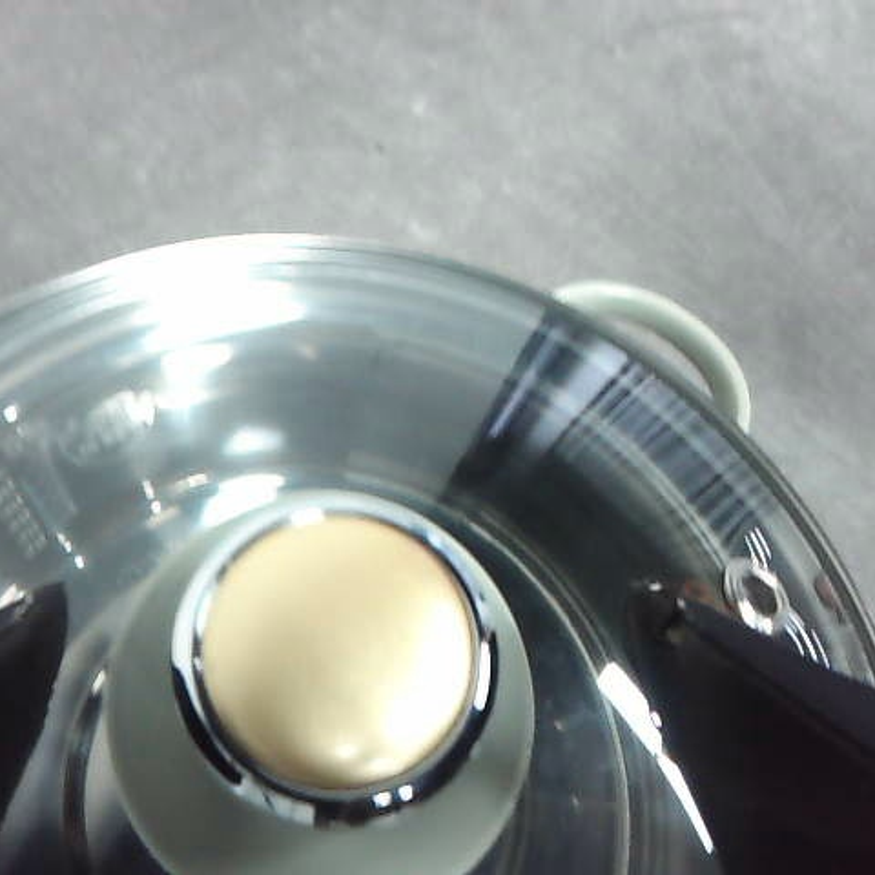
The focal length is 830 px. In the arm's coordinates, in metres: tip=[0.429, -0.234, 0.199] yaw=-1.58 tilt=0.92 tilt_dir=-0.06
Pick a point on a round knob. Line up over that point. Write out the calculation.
Round knob: pixel (339, 657)
Spot straight below the gripper: (348, 605)
Offset right in the image: about -0.002 m
Offset up in the image: about -0.012 m
Image right, in the arm's axes = (cos(yaw), sin(yaw)) = (cos(-1.58), sin(-1.58)) = (-0.009, -1.000)
Image up, in the arm's axes = (-sin(yaw), cos(yaw)) = (1.000, -0.009)
Move = offset right * image right + offset up * image up = -0.002 * (-0.009, -1.000) + (-0.012) * (1.000, -0.009) = (-0.012, 0.002) m
New position = tip + move = (0.429, -0.234) + (-0.012, 0.002) = (0.417, -0.232) m
Distance to move = sqrt((-0.012)^2 + 0.002^2) = 0.012 m
Lined up before moving (within 0.02 m)? 0.012 < 0.02, so yes
